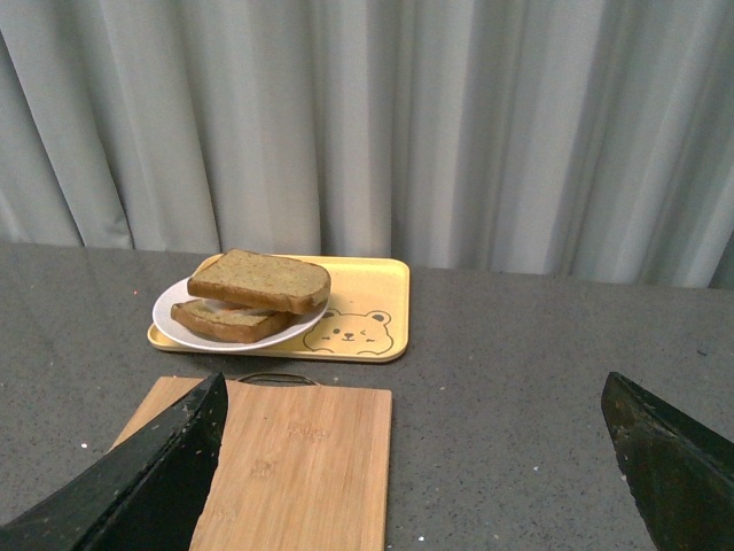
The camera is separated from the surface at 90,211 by 71.2 centimeters.
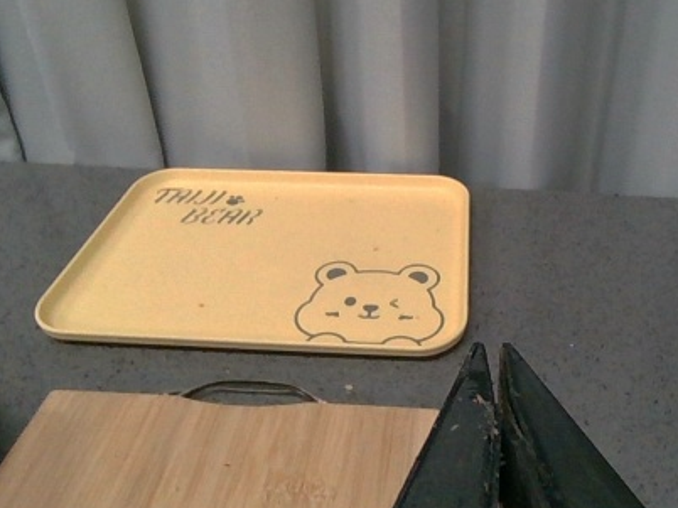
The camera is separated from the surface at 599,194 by 61.3 centimeters.
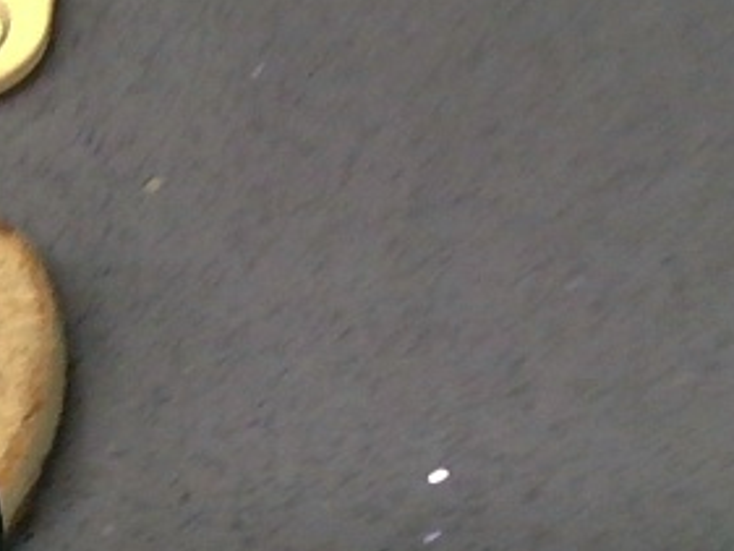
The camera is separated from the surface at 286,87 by 36.6 centimeters.
